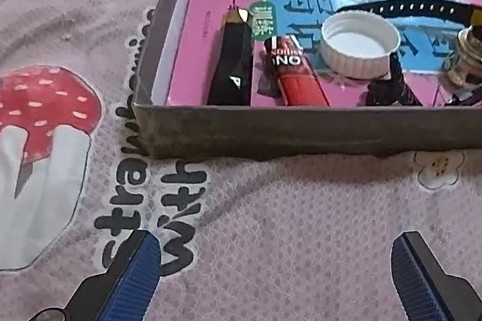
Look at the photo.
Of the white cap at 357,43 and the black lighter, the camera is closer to the black lighter.
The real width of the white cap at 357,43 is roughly 2 inches.
